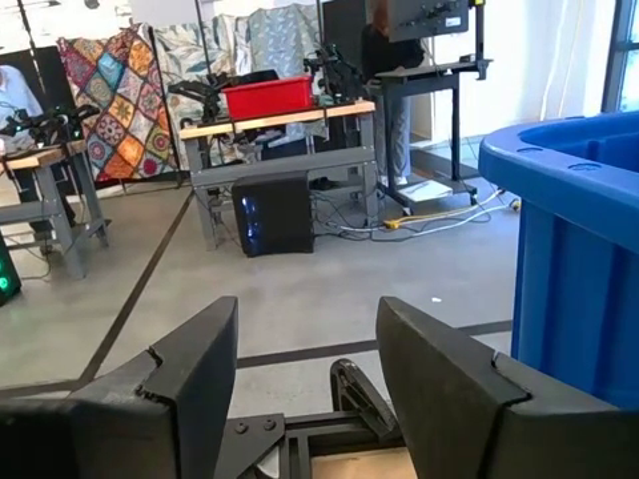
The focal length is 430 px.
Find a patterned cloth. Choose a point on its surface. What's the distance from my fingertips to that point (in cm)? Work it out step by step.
Where the fingertips would meet: at (310, 319), depth ≈ 11.0 cm
Patterned cloth: at (111, 67), depth ≈ 464.3 cm
Forward = object depth - fingertip depth = 464.3 - 11.0 = 453.3 cm
Right of the fingertips ≈ -173.8 cm
Down from the fingertips ≈ -193.8 cm
Straight-line distance = √(forward² + right² + down²) = √(453.3² + (-173.8)² + (-193.8)²) = 522.7 cm
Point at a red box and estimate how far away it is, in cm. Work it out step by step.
Position in the image: (276, 97)
Opposite edges: (227, 104), (310, 92)
Size in pixels = √((310 - 227)² + (104 - 92)²) = 84 px
Real size ≈ 51.9 cm
Distance from the camera = focal length · real size / size in pixels = 430 · 51.9 / 84 = 265.7 cm
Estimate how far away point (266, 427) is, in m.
0.31
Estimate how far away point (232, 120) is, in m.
2.69
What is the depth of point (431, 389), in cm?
7.7
